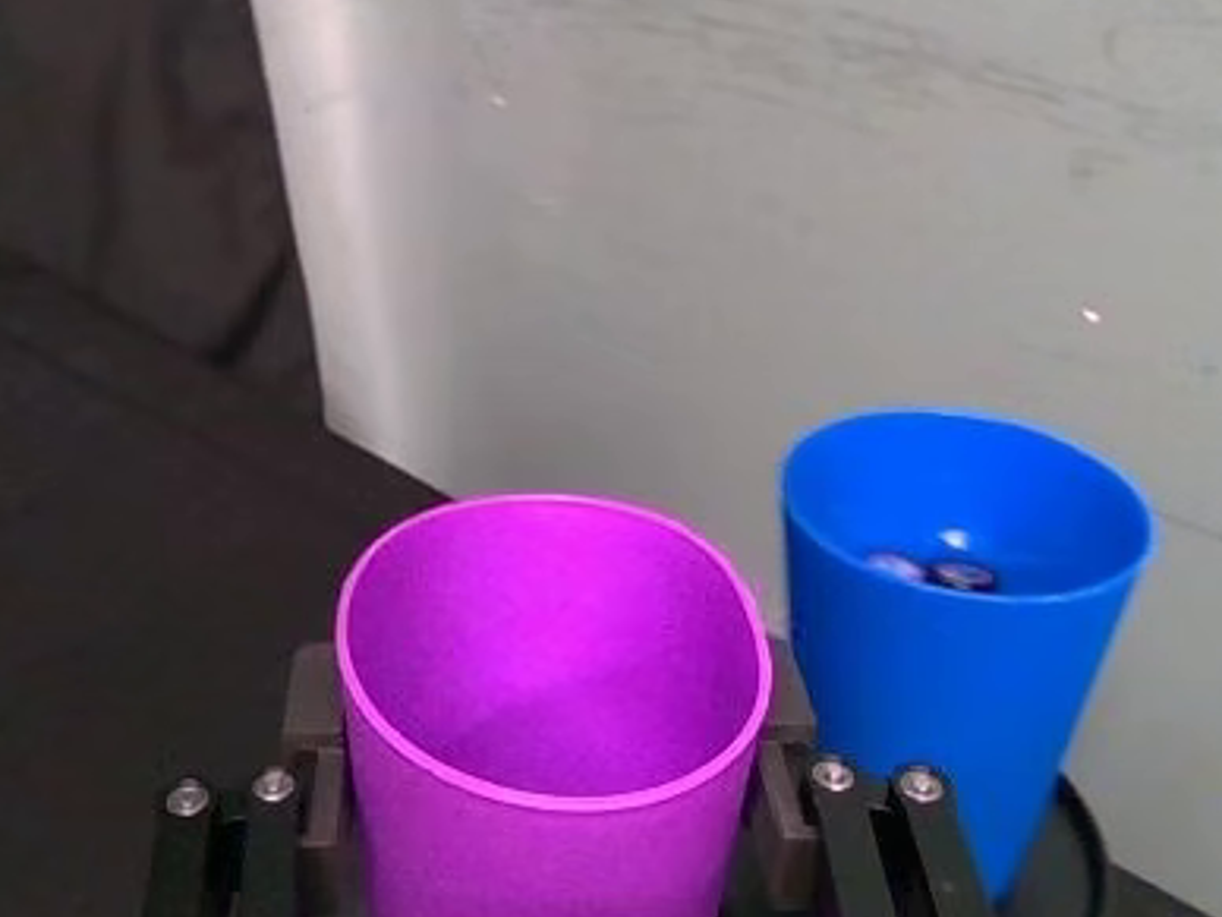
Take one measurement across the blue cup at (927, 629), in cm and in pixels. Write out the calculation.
True size ~ 5.4 cm
Opposite edges: (786, 572), (1092, 696)
Apparent size = sqrt((1092 - 786)**2 + (696 - 572)**2) = 330 px
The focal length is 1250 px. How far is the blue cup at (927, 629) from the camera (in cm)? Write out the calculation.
Distance = focal length * true size / apparent size = 1250 * 5.4 / 330 = 20.5 cm
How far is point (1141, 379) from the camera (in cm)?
56.9
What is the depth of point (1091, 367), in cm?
58.5
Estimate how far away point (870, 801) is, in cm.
14.1
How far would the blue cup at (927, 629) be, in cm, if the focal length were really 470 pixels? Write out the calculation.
Distance = focal length * true size / apparent size = 470 * 5.4 / 330 = 7.7 cm
